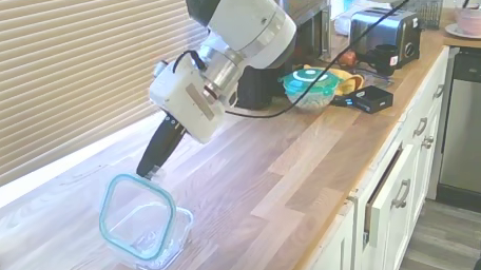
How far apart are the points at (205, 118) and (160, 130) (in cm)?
8.6
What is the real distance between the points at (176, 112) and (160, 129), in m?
0.05
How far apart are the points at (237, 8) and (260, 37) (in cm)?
5.1
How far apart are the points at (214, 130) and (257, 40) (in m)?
0.23
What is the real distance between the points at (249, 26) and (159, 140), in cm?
22.8
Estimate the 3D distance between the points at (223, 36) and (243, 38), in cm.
3.1
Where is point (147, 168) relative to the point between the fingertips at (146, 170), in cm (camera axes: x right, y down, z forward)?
0.4, -0.4, -0.9
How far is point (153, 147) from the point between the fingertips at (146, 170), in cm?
4.0
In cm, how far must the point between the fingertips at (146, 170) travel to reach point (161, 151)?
4.1
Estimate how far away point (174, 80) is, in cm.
59.4
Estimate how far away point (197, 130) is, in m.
0.71
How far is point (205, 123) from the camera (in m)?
0.72
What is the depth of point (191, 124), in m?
0.69
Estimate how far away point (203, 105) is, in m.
0.69
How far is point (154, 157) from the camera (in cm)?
65.3
